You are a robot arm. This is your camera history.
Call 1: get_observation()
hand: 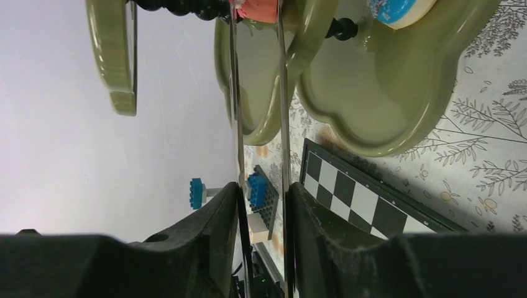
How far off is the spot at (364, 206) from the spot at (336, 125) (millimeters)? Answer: 105
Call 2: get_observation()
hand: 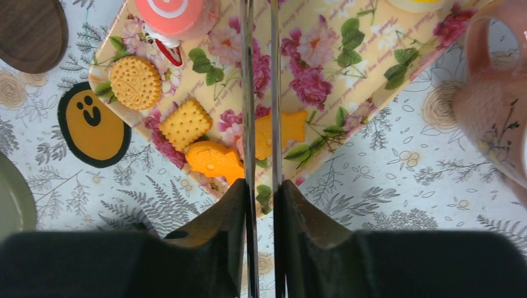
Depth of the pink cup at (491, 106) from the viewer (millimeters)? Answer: 151
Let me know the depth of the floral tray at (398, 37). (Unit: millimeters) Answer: 207
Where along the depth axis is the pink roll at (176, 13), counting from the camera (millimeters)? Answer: 195
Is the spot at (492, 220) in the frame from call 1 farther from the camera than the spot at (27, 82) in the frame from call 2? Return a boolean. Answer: False
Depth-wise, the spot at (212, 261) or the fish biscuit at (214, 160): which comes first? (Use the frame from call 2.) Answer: spot at (212, 261)
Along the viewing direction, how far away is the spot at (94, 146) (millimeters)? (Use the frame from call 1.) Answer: 667
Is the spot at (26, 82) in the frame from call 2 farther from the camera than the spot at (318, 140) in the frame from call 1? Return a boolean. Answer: False
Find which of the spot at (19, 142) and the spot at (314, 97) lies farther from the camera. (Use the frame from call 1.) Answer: spot at (19, 142)
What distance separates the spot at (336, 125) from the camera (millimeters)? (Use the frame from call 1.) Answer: 342
